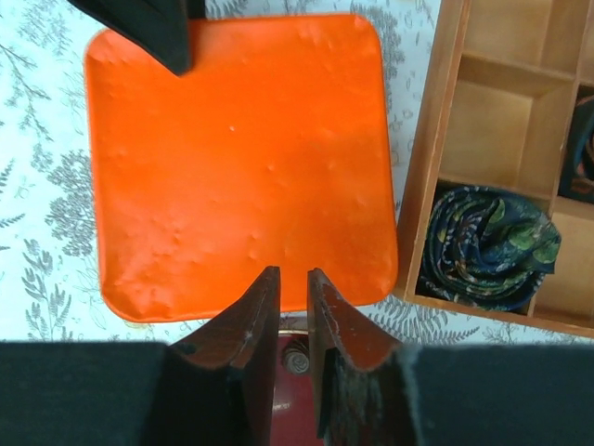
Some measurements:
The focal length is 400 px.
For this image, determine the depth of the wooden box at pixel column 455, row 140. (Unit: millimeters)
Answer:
312 millimeters
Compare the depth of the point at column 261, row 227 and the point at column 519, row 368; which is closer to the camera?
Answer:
the point at column 519, row 368
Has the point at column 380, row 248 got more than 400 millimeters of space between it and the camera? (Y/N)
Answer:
N
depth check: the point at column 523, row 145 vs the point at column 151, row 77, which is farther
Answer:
the point at column 523, row 145
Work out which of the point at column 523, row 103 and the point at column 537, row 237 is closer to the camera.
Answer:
the point at column 537, row 237
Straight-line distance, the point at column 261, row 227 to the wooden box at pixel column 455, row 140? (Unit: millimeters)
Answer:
172 millimeters
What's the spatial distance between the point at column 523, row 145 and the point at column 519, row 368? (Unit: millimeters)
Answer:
332 millimeters
